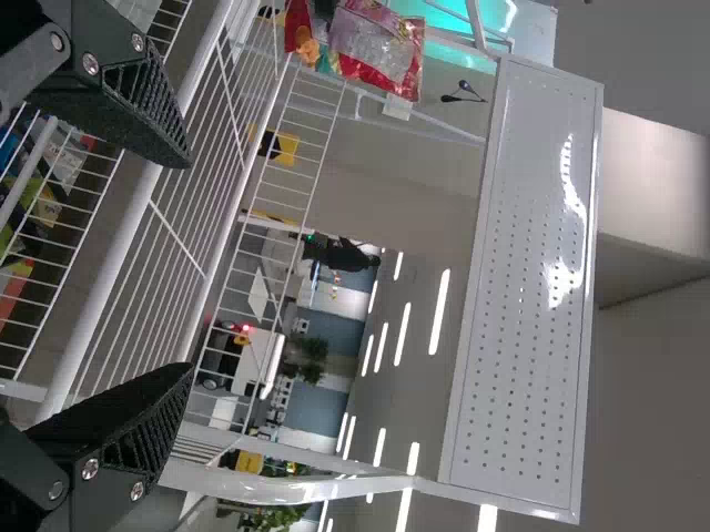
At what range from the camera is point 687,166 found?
2006 mm

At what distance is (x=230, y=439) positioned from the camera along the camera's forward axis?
50.2 cm

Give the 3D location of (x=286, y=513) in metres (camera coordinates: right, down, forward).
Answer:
(-1.249, 4.293, 7.411)

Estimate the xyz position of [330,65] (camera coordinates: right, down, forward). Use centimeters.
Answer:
(-4.4, -29.2, 64.1)

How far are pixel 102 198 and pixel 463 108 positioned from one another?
1.679 m

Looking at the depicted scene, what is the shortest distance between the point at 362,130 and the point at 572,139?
4.024ft

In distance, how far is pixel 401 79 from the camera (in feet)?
2.148

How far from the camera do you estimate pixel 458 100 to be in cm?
190.1

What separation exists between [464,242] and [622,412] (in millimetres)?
1245

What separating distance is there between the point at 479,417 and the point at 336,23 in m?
0.578

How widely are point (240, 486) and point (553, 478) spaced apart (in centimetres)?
45.4

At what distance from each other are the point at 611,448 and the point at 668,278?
3.109 ft

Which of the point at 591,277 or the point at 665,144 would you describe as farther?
the point at 665,144

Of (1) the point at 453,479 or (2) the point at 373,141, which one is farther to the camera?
(2) the point at 373,141

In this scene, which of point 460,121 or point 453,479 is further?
point 460,121

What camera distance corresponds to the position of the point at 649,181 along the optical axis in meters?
1.951

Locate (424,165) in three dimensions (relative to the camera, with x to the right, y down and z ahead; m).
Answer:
(0.268, -0.408, 1.821)

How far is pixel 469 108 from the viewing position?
1.944 metres

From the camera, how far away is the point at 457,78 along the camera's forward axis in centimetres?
198.9

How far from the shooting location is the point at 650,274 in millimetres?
2058

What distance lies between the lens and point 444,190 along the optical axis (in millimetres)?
1800
